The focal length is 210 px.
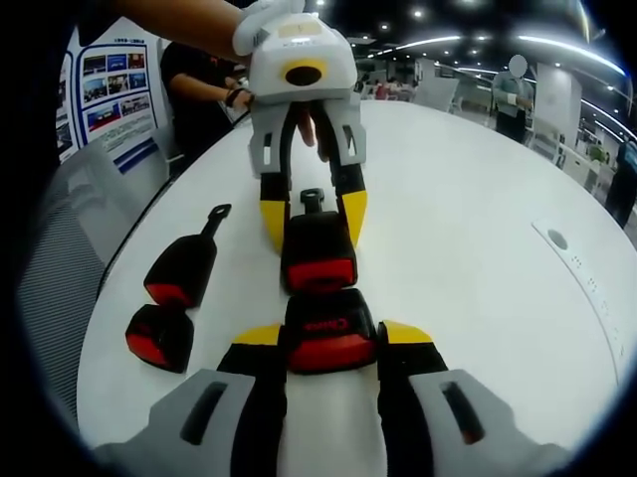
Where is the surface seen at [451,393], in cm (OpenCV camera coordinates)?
(4.3, 5.4, 4.6)

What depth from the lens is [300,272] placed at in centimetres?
13.3

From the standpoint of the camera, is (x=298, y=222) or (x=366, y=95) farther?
(x=366, y=95)

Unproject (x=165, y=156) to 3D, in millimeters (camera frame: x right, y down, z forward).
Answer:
(-1271, -628, 1235)

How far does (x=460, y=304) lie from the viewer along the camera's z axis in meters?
0.13

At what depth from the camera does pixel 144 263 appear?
186mm

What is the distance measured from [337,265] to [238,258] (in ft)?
0.34

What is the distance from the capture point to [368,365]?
10.8cm

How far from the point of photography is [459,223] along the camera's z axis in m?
0.21

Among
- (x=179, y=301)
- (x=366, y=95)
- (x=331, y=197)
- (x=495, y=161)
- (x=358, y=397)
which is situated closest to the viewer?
(x=358, y=397)

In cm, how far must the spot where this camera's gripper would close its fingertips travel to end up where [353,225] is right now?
8.6

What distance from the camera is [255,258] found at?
18.7cm

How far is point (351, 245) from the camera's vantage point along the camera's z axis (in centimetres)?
14.7

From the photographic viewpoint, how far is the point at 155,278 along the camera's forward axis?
0.403 ft

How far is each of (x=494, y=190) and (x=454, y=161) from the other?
0.366 ft

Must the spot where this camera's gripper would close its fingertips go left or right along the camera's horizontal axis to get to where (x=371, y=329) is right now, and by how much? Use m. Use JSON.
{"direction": "right", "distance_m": 0.022}

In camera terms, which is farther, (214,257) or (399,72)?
(399,72)

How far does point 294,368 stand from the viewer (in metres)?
0.10

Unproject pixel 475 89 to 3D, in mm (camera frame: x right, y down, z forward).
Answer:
(3596, -3480, 3116)

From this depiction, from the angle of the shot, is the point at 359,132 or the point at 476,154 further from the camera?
the point at 476,154

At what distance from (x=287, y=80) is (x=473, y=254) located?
0.21 meters

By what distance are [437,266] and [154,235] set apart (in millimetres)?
351

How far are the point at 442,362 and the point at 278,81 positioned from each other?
0.542 feet

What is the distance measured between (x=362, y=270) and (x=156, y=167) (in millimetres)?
1836

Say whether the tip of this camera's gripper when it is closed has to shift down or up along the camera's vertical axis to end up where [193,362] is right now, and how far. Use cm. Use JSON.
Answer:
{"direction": "down", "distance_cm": 2.8}

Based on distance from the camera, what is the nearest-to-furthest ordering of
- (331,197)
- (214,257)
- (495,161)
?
(214,257) → (331,197) → (495,161)

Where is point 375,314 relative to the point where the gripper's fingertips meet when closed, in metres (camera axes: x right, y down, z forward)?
(0.031, -0.006, 0.010)
